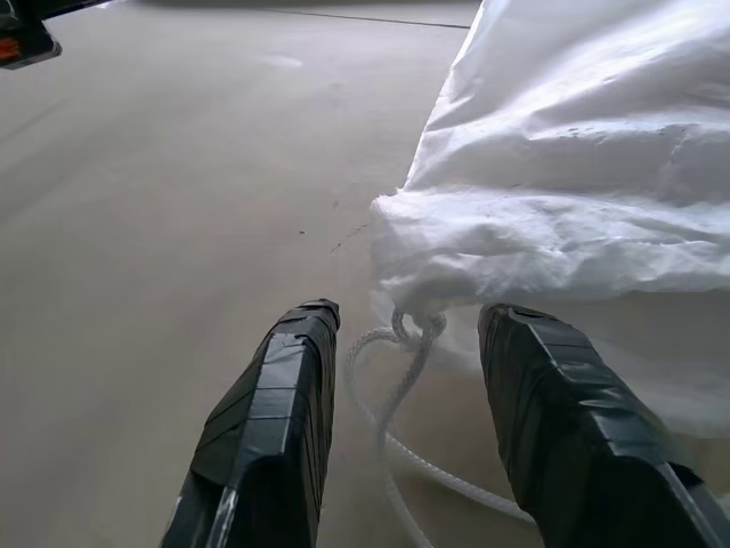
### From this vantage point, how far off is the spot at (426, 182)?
It's 15 cm away.

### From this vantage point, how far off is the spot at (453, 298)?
It's 10 cm away.

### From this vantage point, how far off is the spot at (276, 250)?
It's 18 cm away.

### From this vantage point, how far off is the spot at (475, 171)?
It's 14 cm away.

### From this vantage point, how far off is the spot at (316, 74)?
It's 32 cm away.

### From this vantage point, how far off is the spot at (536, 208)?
It's 11 cm away.

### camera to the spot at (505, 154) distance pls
Roughly 13 cm from the viewpoint.

